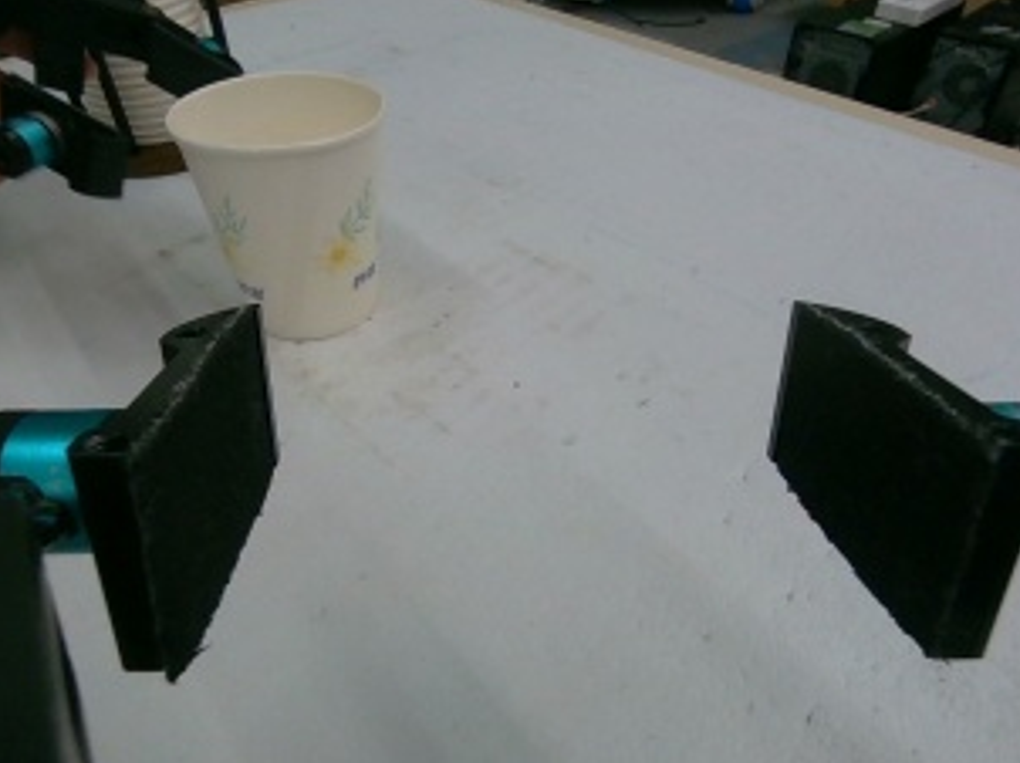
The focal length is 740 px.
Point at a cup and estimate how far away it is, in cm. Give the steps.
Pixel: (288, 241)
Endpoints: (204, 202), (376, 208)
Apparent size = √((376 - 204)² + (208 - 202)²) = 172 px
Actual size ≈ 5.9 cm
Distance = focal length · actual size / apparent size = 740 · 5.9 / 172 = 25.4 cm
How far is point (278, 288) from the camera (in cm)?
26.7
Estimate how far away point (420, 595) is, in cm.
20.2
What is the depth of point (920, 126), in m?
0.413
